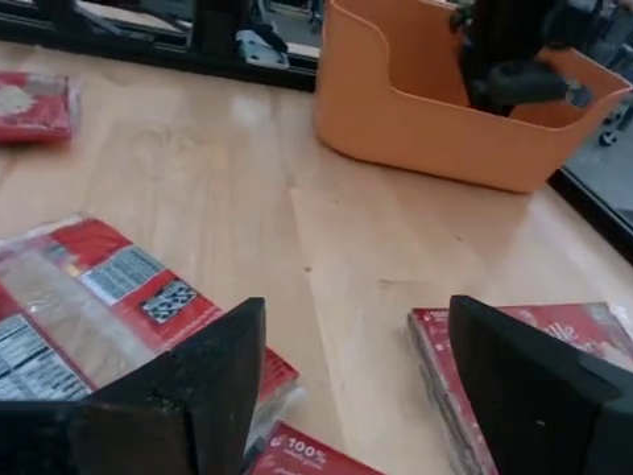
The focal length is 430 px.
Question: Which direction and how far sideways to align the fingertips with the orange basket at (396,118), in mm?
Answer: 58 millimeters to the right

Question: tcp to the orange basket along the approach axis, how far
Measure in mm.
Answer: 278 millimeters

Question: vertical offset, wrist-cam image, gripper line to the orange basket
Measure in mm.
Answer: 25 millimeters up

